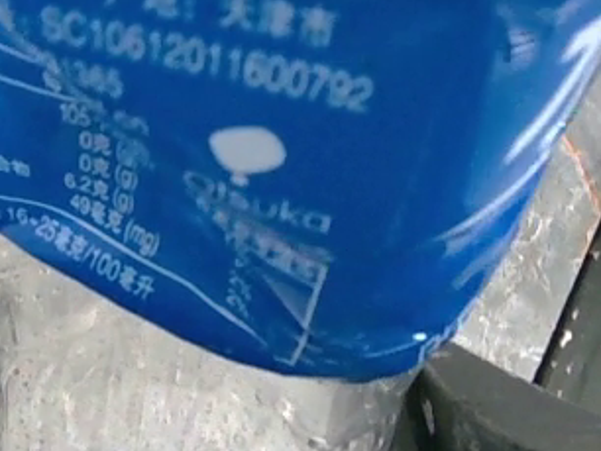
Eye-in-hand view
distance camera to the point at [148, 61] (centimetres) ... 5.6
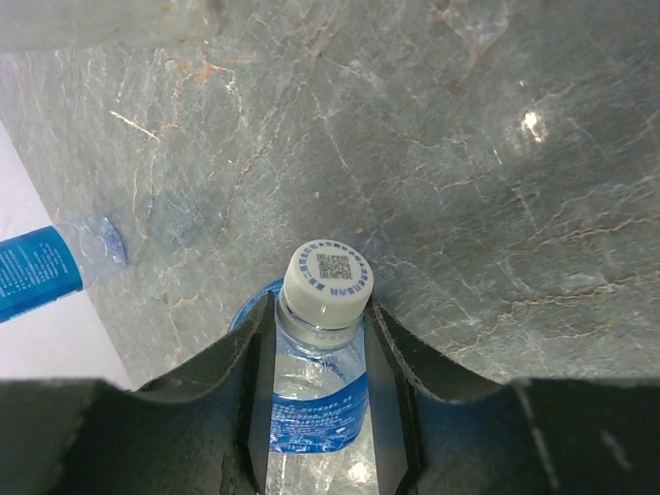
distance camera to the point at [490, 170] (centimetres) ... 12.4
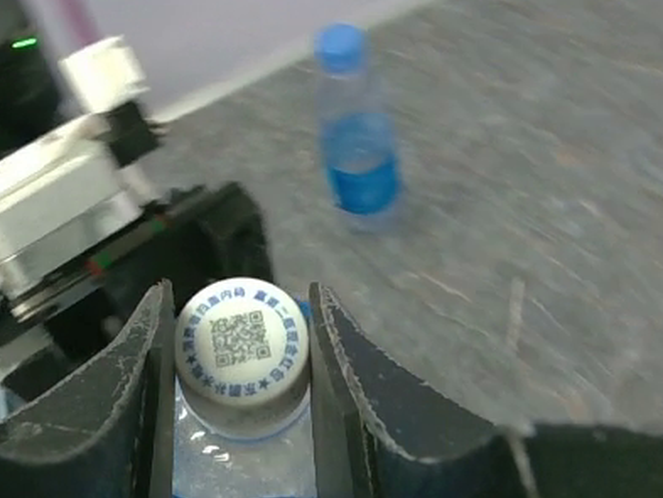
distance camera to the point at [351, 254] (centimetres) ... 61.6
